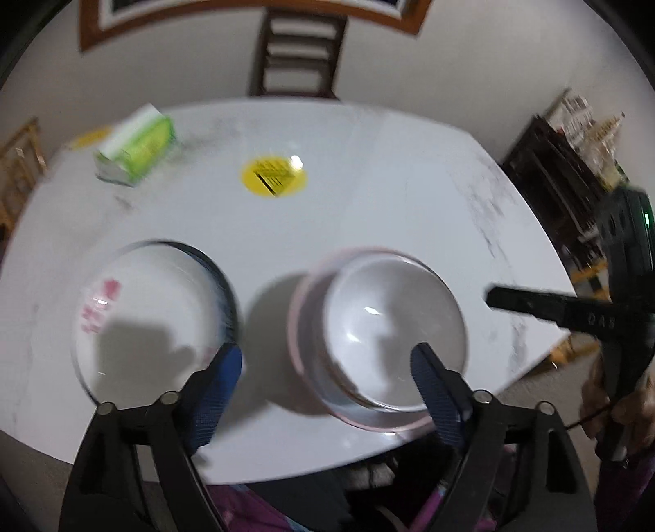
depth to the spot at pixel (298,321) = 6.8 in
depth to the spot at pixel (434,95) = 42.5 in
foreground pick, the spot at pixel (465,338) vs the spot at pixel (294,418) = The spot at pixel (465,338)
